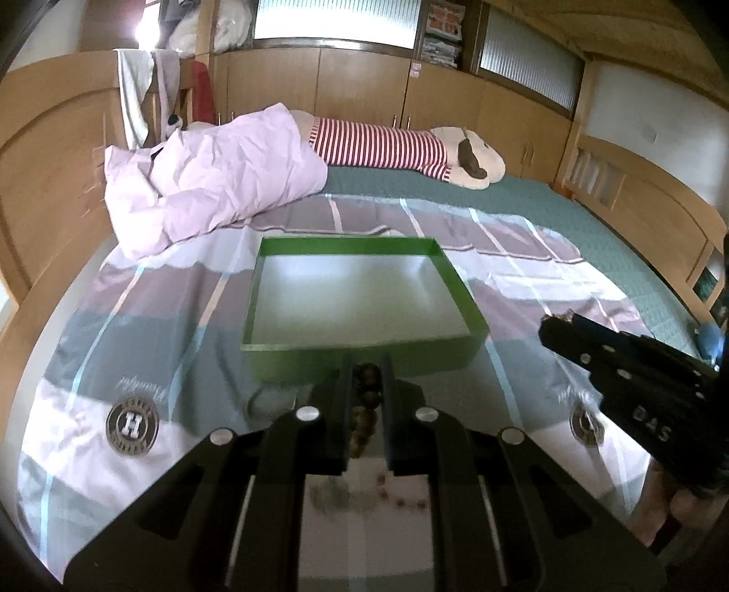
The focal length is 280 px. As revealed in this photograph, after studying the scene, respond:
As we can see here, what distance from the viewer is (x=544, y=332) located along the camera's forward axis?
0.141 m

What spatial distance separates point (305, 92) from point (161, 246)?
0.893m

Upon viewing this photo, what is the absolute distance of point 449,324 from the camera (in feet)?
1.280

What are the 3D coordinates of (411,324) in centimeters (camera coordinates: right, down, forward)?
(6.7, 5.0, 39.7)

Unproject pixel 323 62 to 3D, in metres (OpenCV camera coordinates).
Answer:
(-0.167, -0.920, 0.853)

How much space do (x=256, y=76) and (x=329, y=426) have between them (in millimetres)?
1264

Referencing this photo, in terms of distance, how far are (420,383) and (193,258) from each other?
0.433 meters

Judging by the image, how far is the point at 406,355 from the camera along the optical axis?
11.56 inches

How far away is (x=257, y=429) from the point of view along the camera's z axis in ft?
0.824

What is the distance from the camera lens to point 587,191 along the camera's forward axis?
1146 mm

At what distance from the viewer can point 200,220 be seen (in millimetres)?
471

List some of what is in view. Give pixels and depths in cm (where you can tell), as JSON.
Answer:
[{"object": "striped plush toy", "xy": [410, 150], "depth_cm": 93.9}, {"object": "open green box", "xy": [460, 296], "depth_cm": 37.0}, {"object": "pink duvet", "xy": [214, 178], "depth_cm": 48.9}, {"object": "brown bead bracelet", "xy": [365, 405]}]

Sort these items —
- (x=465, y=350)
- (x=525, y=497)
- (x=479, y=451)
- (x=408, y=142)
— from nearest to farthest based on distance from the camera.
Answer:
(x=525, y=497)
(x=479, y=451)
(x=465, y=350)
(x=408, y=142)

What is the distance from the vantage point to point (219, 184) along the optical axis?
493 mm

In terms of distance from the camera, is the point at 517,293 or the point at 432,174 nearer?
the point at 517,293

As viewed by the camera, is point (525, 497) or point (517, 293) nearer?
point (525, 497)

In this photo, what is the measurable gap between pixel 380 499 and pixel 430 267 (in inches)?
13.89

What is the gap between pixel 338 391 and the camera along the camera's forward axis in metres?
0.088
